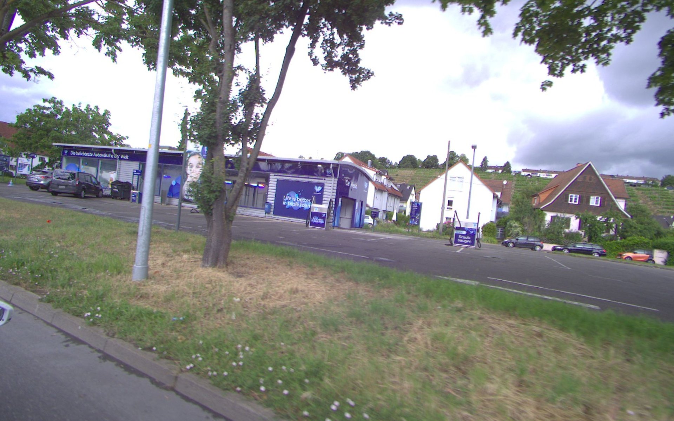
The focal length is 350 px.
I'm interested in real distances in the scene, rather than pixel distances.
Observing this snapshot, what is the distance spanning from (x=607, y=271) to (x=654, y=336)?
38.2 ft

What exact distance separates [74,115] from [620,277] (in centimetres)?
5170

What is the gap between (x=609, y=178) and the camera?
1636 inches

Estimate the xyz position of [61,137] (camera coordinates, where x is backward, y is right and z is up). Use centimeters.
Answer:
(-3780, -3027, 866)

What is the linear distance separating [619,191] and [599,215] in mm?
12199

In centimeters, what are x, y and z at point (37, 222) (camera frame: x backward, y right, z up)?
(-856, -746, -7)

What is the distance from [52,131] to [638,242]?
66.5 metres

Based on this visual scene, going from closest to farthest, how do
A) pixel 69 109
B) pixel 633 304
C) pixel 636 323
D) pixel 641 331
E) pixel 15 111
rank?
pixel 641 331 < pixel 636 323 < pixel 633 304 < pixel 15 111 < pixel 69 109

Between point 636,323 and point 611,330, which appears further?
point 636,323

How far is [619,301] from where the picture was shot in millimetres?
7263

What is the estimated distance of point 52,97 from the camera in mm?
40166

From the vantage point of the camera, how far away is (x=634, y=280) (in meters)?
11.4

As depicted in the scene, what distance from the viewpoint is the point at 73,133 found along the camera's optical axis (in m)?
43.4

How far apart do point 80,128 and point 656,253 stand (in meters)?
67.7

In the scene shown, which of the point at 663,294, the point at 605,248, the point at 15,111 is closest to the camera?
the point at 663,294

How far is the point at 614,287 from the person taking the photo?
9.10m

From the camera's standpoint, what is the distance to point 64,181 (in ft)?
76.0

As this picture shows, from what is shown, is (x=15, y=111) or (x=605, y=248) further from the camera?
(x=15, y=111)

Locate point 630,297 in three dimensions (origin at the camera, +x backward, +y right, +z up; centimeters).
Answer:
(-779, 657, -168)

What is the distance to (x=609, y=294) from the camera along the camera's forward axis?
7.78 metres

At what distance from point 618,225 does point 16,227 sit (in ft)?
158

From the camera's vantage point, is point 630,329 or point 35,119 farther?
point 35,119

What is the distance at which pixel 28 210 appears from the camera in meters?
10.1
